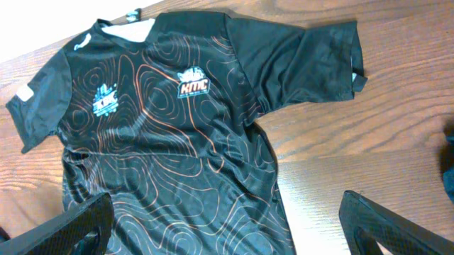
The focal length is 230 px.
The approach depth from the fingertips to the jersey near column 150, row 105 is about 377mm.
In the tool frame, the sleeve near column 301, row 63 is offset from the fingertips by 122mm right, 10mm up and 307mm forward.
The off-center distance of the white logo near column 194, row 84 from the gripper centerline is 60mm left.
The left/right displacement of the jersey near column 150, row 105 relative to the tool tip is 156mm left.
